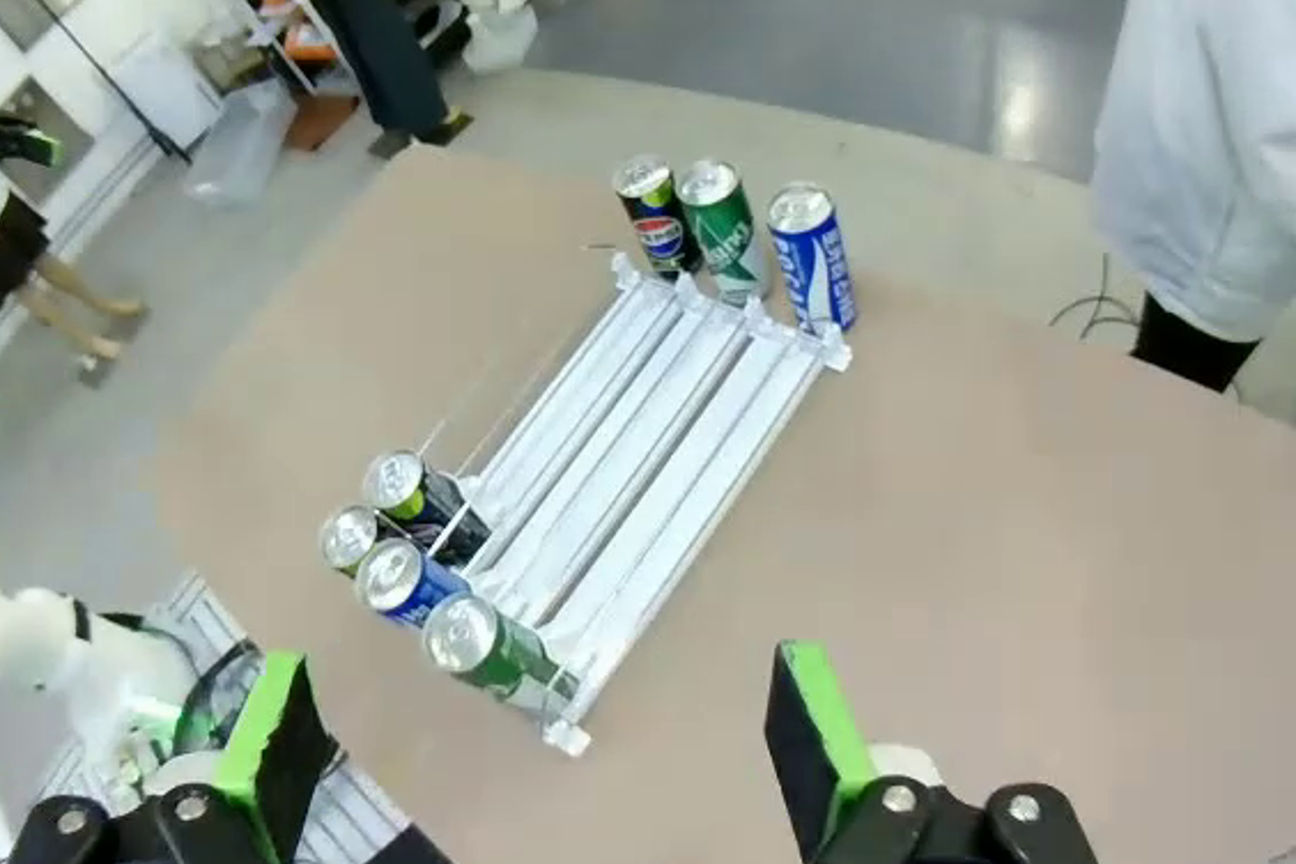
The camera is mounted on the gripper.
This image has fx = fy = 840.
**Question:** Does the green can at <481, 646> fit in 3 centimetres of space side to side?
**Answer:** no

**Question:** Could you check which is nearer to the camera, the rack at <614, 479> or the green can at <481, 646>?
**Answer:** the green can

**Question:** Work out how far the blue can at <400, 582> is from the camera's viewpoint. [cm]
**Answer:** 53.5 centimetres

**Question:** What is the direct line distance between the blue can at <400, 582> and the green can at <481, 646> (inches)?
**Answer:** 3.2 inches

